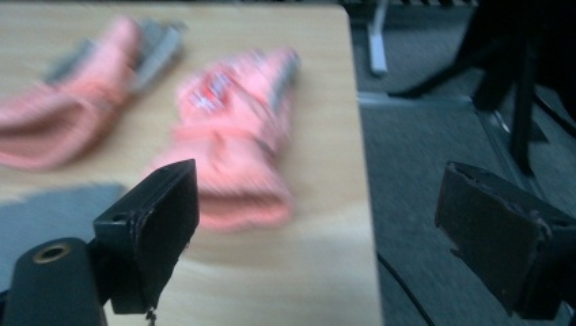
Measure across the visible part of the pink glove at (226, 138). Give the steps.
Physical span ≈ 8.0 cm
Edges: (173, 136), (285, 141)
Span in the image = √((285 − 173)² + (141 − 136)²) = 112 px
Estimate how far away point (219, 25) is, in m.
0.42
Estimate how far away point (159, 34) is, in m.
0.33
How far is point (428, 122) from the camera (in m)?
1.17
